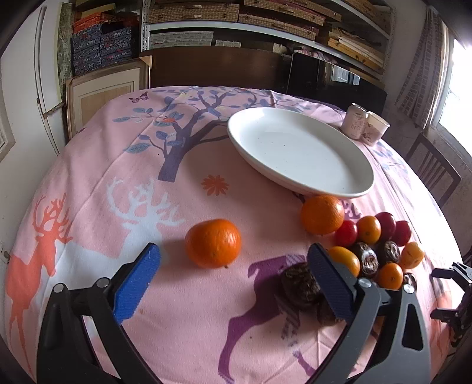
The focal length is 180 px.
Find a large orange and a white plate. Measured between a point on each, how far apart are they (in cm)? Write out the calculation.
Large orange: pixel (212, 242), depth ≈ 12.6 cm
White plate: pixel (302, 154), depth ≈ 28.3 cm
Offset in the image plane ≈ 16.5 cm
Depth offset = 28.3 - 12.6 = 15.7 cm
Straight-line distance = sqrt(offset in the image plane^2 + depth offset^2) = sqrt(16.5^2 + 15.7^2) = 22.8 cm
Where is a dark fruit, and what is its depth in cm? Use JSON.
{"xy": [386, 219], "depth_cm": 16.9}
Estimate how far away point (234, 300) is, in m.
0.131
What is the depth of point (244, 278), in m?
0.145
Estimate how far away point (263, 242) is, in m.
0.172
